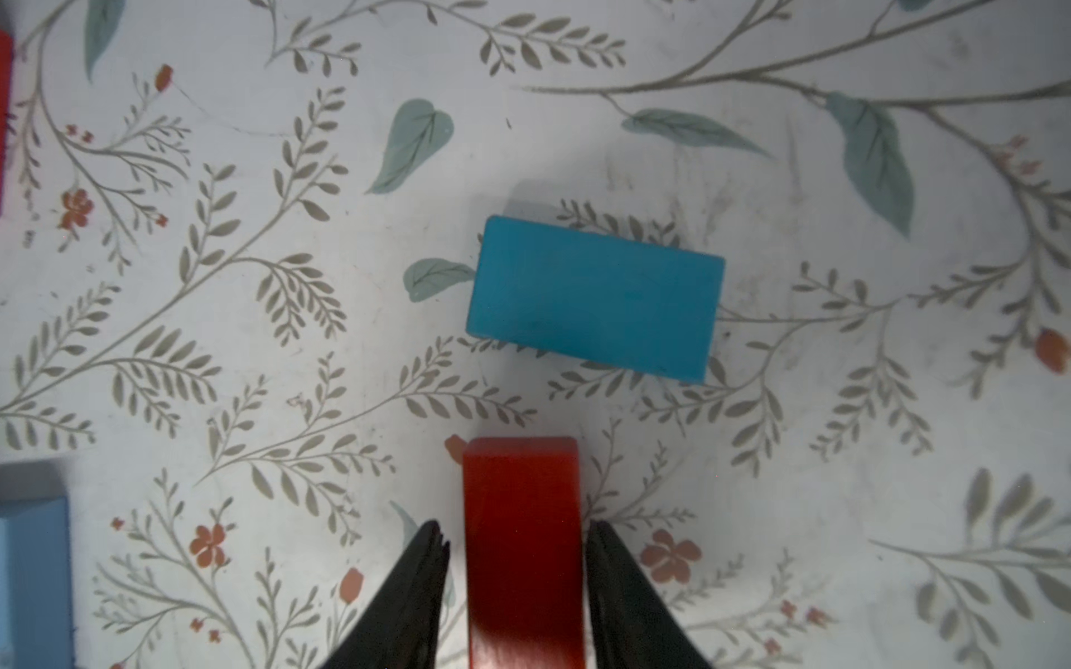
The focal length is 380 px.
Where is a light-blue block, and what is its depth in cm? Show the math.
Location: (611, 300)
Opposite edges: (476, 275), (714, 321)
Size in pixels = √((714 − 476)² + (321 − 275)²) = 242 px
True size ≈ 5.9 cm
Distance = focal length × true size ÷ size in pixels = 380 × 5.9 ÷ 242 = 9.3 cm
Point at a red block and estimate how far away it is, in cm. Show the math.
Location: (522, 475)
Opposite edges: (466, 555), (581, 552)
Size in pixels = √((581 − 466)² + (555 − 552)²) = 115 px
True size ≈ 2.7 cm
Distance = focal length × true size ÷ size in pixels = 380 × 2.7 ÷ 115 = 8.9 cm
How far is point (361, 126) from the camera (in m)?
0.117
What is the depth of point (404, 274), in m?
0.114
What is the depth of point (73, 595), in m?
0.122
